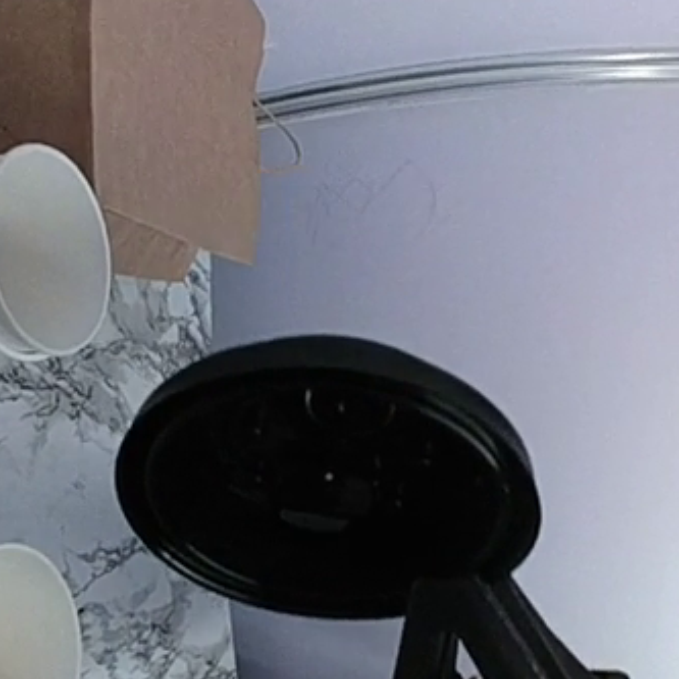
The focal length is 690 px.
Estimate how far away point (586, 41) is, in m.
0.688
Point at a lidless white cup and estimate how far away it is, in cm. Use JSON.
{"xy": [7, 649], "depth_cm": 26.9}
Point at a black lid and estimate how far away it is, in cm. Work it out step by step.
Pixel: (310, 476)
Endpoints: (117, 477), (531, 477)
Span in the image = 531 - 117 = 414 px
Real span: about 8.5 cm
Depth = focal length * real span / span in the image = 690 * 8.5 / 414 = 14.2 cm
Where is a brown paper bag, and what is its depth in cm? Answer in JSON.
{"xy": [111, 49], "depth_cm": 30.5}
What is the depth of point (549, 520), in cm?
71.7
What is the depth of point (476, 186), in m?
0.750
